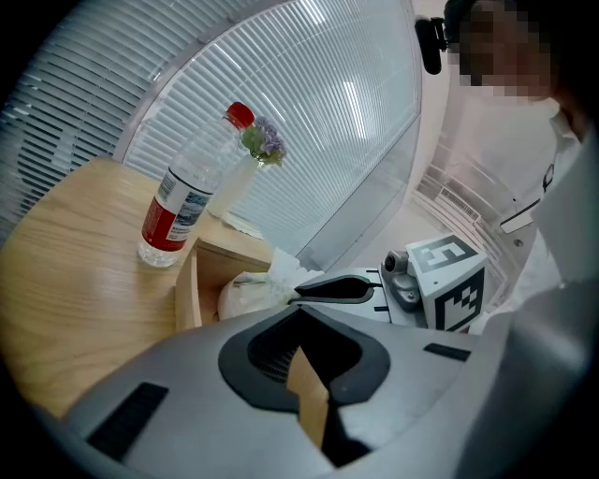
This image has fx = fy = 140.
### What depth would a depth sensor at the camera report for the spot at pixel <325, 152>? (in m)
Looks like 0.602m.

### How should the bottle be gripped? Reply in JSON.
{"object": "bottle", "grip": "around the middle of the body", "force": "gentle", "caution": "keep it upright and avoid squeezing the plastic"}

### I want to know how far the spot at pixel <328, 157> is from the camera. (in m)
0.635m from the camera.

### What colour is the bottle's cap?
The bottle's cap is red.

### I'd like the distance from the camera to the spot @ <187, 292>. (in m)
0.103m from the camera.

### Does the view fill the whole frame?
No, the corners are dark, as with a fisheye lens.

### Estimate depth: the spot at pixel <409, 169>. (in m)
Close to 1.479m.

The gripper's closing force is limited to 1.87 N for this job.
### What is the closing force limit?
The closing force limit is 1.87 N.

